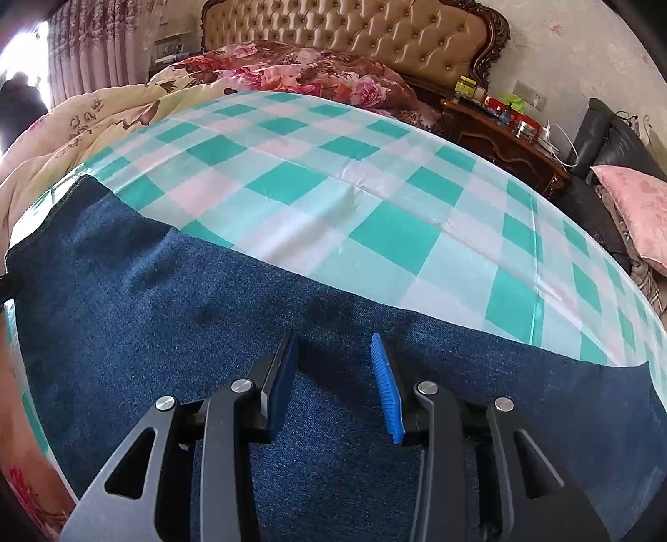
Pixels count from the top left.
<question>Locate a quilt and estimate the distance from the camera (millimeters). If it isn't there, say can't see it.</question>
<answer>column 291, row 75, 575 millimetres</answer>
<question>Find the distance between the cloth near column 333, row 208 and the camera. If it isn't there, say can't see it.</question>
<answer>Depth: 202 millimetres.</answer>
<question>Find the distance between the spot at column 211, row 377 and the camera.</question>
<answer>The spot at column 211, row 377 sits about 110 millimetres away.</answer>
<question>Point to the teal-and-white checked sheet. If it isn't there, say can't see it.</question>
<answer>column 375, row 233</answer>
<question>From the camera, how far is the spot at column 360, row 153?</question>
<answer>It's roughly 274 millimetres from the lens.</answer>
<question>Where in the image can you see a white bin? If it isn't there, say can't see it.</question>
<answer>can't see it</answer>
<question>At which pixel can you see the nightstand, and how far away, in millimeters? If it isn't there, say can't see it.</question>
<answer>column 500, row 129, 666 millimetres</answer>
